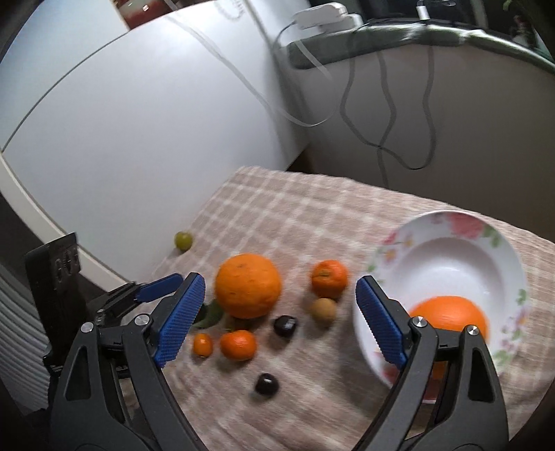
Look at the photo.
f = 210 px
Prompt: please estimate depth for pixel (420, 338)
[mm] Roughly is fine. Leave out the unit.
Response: 57

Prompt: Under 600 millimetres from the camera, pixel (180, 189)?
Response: Yes.

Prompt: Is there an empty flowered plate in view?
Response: No.

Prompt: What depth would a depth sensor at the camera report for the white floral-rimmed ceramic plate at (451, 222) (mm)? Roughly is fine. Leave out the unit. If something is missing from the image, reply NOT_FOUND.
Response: 164

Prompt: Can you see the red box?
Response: No.

